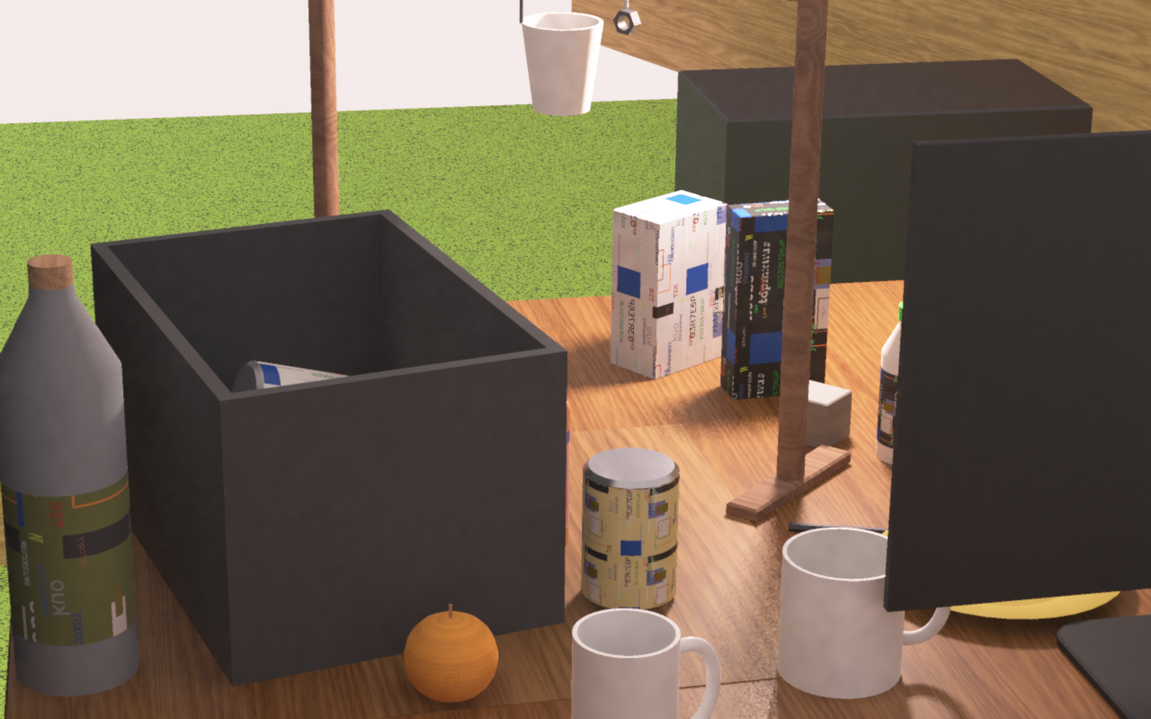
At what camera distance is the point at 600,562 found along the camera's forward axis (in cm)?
180.2

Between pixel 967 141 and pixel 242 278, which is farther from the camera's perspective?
pixel 242 278

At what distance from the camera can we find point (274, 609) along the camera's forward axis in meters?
1.691

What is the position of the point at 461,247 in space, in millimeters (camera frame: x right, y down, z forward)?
(-255, -251, 5320)

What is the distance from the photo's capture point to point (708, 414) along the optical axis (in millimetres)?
2201

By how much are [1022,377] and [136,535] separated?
74.8 centimetres

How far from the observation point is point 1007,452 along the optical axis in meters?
1.625

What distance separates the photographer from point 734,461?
6.880 feet

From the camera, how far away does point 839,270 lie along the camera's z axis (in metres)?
3.515

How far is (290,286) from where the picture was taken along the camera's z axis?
2018mm

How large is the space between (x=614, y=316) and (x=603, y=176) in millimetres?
3591

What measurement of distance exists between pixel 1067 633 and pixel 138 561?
2.391 feet

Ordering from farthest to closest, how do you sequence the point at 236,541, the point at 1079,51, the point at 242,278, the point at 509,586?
1. the point at 1079,51
2. the point at 242,278
3. the point at 509,586
4. the point at 236,541

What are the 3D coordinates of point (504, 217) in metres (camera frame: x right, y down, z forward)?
(-0.167, -0.331, 5.535)

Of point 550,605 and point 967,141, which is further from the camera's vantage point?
point 550,605

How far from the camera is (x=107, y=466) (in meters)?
1.641

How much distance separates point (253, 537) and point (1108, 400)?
1.973 feet
